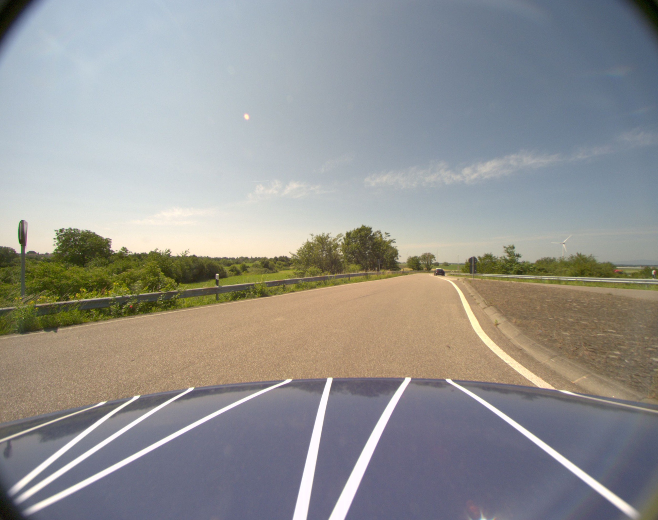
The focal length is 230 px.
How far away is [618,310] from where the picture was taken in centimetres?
643

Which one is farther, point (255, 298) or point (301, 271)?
point (301, 271)

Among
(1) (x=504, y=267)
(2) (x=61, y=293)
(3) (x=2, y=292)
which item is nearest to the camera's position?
(3) (x=2, y=292)

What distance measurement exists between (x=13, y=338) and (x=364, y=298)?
1012 cm

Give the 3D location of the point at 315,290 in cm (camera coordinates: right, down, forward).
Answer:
(-85, 167, 1368)

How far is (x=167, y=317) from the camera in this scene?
7321mm

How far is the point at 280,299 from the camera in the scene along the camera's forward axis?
410 inches

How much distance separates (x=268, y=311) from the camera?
7729mm

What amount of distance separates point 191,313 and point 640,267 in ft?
195

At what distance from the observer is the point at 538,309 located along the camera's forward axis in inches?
271

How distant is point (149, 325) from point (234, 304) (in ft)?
10.4

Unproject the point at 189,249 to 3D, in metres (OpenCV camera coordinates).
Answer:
(-37.18, -3.45, 61.14)

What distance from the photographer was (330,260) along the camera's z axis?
2494 centimetres

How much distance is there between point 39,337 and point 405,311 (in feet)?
31.3

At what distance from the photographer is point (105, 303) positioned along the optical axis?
22.2ft

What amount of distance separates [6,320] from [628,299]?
62.9ft

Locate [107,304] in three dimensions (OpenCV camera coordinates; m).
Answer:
(-6.52, 1.22, 6.77)

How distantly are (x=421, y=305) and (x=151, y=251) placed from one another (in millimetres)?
60866

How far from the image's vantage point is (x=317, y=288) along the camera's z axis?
14.6 meters

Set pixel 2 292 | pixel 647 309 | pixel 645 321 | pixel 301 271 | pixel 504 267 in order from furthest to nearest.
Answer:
pixel 504 267, pixel 301 271, pixel 2 292, pixel 647 309, pixel 645 321

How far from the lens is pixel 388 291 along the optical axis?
12.8 m

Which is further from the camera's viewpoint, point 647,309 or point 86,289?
point 86,289

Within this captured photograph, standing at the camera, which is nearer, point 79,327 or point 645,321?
point 645,321
